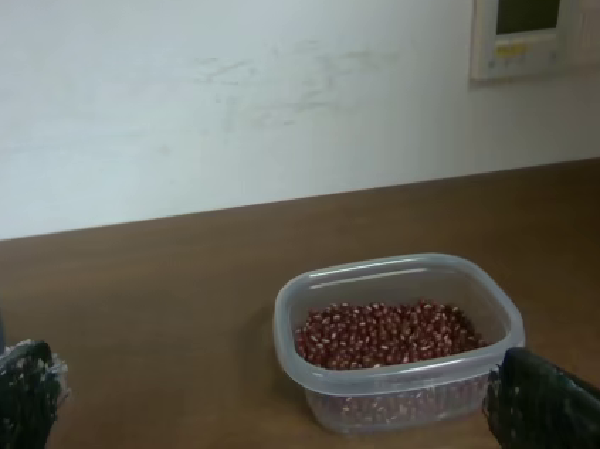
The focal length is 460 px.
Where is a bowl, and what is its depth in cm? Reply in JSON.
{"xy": [395, 397], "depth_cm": 29.1}
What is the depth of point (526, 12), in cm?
57.5
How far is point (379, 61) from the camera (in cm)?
59.5
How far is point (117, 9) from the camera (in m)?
0.542
